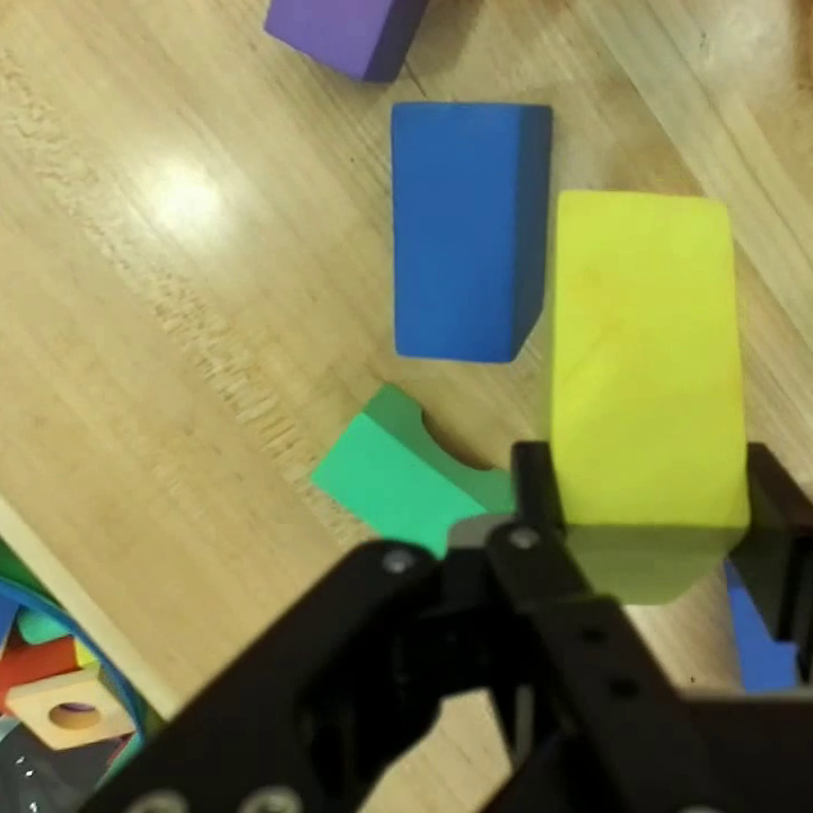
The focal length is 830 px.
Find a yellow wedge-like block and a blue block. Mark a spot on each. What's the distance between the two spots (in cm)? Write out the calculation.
Yellow wedge-like block: pixel (649, 350), depth ≈ 16.3 cm
Blue block: pixel (453, 233), depth ≈ 23.9 cm
Offset across the image ≈ 5.8 cm
Depth offset = 23.9 - 16.3 = 7.6 cm
Total distance = √(offset across the image² + depth offset²) = √(5.8² + 7.6²) = 9.6 cm
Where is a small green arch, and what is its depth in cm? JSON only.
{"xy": [401, 480], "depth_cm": 31.4}
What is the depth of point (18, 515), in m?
0.41
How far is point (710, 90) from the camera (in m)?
0.28
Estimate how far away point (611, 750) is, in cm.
7.6
